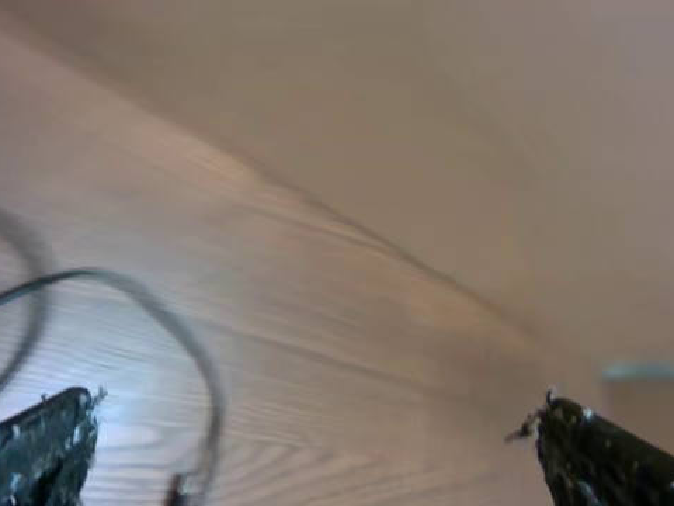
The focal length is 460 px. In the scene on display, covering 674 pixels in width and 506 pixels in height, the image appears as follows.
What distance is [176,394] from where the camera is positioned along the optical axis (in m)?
0.340

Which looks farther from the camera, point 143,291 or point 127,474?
point 143,291

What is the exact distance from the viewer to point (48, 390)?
279mm

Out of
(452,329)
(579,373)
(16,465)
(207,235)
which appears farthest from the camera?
(579,373)

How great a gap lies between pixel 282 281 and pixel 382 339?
0.162 m

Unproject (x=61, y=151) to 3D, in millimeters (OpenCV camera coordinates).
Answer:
(-195, -72, 314)

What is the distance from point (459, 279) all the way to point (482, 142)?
0.313 meters

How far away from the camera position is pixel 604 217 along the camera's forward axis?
1.633ft

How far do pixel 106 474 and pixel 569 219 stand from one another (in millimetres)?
496

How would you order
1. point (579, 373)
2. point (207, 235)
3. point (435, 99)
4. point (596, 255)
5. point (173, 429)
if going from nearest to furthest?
point (173, 429) < point (435, 99) < point (207, 235) < point (596, 255) < point (579, 373)

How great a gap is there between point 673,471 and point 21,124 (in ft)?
1.211

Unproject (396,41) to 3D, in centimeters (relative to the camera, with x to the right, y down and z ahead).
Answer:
(4.2, -14.8, 32.0)

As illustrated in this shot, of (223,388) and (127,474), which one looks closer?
(127,474)

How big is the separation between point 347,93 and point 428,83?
0.211 ft

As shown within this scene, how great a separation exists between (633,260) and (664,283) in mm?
90

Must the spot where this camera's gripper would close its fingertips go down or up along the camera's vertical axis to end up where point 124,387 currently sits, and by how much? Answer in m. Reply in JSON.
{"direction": "down", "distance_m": 0.060}

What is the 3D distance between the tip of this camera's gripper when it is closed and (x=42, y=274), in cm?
27.1

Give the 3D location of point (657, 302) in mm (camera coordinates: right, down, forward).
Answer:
(482, 75, 694)

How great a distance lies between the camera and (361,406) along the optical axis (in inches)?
19.31

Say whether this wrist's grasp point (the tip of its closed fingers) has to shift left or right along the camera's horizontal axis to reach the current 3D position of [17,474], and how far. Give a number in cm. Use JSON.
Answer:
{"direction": "left", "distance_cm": 4.7}

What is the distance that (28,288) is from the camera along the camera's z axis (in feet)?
0.926

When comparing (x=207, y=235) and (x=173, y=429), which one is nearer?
(x=173, y=429)

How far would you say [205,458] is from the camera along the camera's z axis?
0.347 metres

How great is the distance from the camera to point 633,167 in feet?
1.373

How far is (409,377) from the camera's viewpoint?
565 millimetres

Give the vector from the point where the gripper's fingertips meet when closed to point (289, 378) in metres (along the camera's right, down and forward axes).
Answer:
(-0.040, 0.084, 0.330)

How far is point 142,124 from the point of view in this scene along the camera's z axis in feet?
1.200
